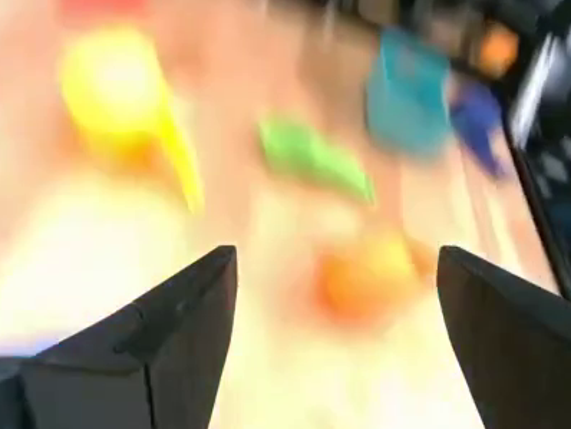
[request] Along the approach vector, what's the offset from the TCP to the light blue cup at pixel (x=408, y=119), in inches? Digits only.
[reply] 16.3
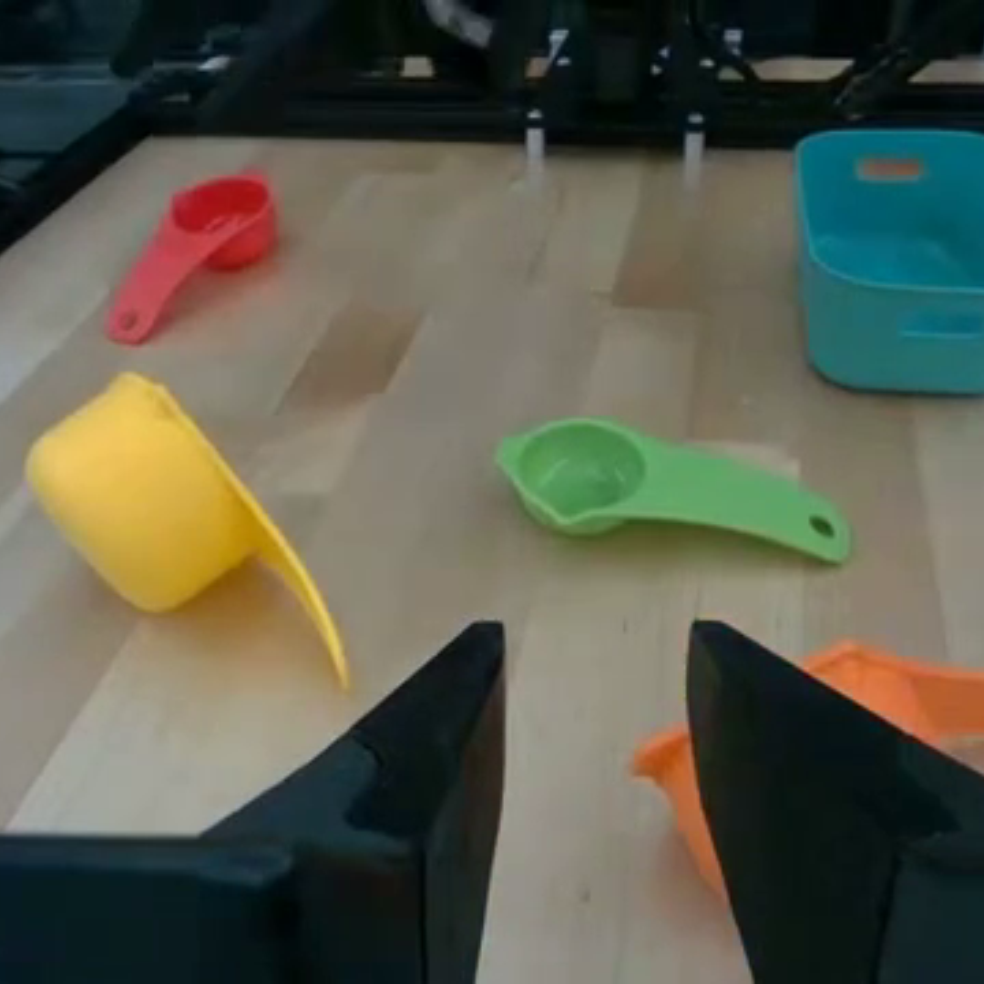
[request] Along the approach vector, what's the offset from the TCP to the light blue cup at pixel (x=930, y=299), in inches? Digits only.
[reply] 10.6
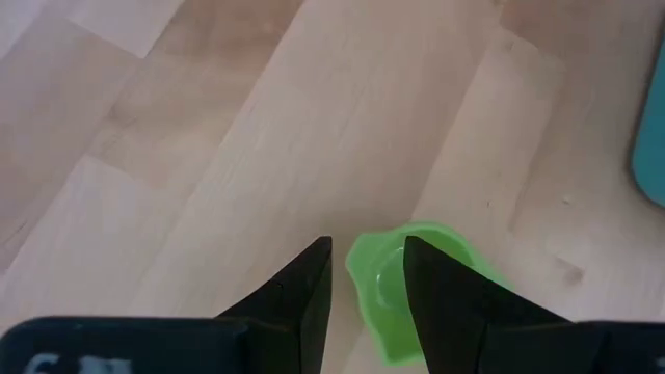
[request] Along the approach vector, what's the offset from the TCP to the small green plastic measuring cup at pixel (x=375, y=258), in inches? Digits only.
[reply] 0.9
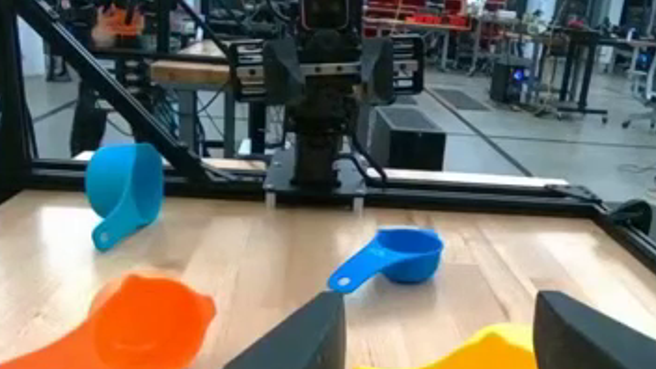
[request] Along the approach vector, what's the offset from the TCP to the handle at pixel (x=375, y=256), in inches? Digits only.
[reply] 15.9
